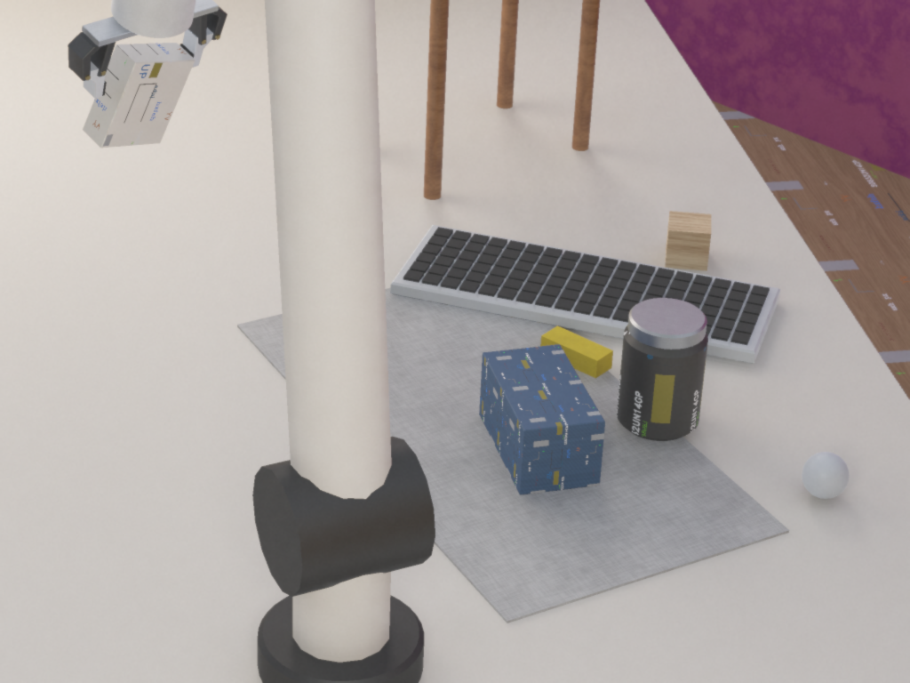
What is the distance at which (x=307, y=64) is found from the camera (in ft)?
4.780

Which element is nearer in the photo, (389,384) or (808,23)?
(389,384)

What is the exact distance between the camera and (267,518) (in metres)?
1.624

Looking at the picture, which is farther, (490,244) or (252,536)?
(490,244)

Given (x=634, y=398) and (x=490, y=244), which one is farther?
(x=490, y=244)

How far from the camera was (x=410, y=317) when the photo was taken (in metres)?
2.150

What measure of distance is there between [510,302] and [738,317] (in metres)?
0.217

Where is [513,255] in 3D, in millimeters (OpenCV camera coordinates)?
(58, -85, 2227)

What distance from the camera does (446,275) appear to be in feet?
7.178

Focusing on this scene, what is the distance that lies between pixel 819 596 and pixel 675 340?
260 millimetres

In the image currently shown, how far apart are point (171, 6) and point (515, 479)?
487 millimetres

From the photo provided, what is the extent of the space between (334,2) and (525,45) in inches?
51.06

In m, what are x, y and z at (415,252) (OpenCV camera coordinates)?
(-0.039, -0.088, 2.231)

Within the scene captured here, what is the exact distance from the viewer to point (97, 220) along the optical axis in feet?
7.537

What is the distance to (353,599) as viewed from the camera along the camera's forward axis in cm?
162.6

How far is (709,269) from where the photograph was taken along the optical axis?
88.97 inches

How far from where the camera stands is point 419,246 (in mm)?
2241
